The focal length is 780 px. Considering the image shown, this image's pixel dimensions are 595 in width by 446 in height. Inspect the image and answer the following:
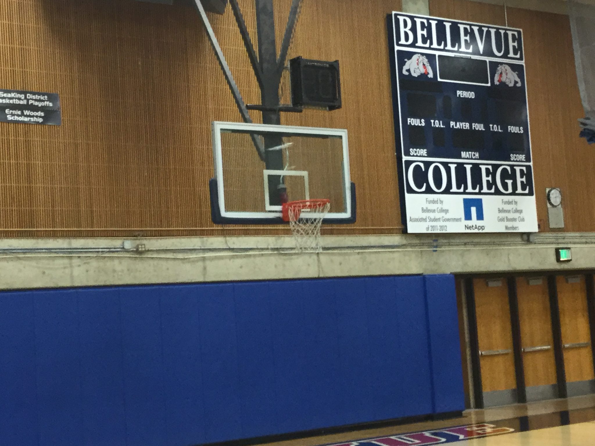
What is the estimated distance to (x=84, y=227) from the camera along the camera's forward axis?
1011 centimetres

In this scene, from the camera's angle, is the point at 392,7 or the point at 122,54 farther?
the point at 392,7

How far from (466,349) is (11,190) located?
8.03 m

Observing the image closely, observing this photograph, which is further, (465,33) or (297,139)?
(465,33)

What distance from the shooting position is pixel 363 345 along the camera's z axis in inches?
462

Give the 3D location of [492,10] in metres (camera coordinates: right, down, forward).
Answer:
(3.48, -3.78, 13.83)

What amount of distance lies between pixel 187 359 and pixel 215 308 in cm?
79

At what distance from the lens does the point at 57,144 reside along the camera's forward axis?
10055 millimetres

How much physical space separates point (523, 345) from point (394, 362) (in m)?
3.39

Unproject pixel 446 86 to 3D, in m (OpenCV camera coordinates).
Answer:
(2.46, -2.26, 12.84)

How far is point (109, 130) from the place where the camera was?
1039cm

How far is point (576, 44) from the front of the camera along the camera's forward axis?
12.3m

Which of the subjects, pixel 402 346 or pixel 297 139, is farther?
pixel 402 346

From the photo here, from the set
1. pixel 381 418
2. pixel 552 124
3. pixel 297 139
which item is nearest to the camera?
pixel 297 139

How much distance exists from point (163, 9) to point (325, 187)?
3.70m

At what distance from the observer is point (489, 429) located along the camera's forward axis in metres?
10.9

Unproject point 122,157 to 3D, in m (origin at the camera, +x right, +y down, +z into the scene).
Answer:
(-2.35, -0.88, 10.45)

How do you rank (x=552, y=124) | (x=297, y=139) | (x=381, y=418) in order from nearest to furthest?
(x=297, y=139) → (x=381, y=418) → (x=552, y=124)

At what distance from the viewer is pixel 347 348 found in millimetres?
11617

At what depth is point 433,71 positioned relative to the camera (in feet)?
41.9

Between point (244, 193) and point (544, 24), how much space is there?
8.15 metres

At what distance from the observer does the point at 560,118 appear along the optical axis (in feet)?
46.7

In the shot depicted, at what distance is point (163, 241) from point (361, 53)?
4574 millimetres
